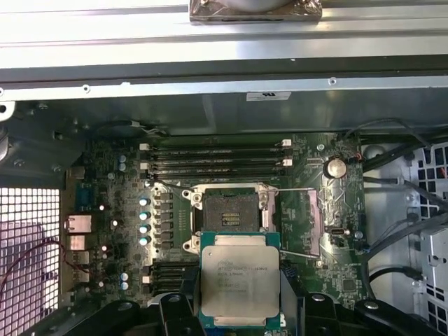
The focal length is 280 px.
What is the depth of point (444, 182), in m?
0.26
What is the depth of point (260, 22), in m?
0.33
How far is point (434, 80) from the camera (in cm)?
15.2
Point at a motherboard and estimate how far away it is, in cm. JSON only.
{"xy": [150, 194], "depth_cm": 29.9}
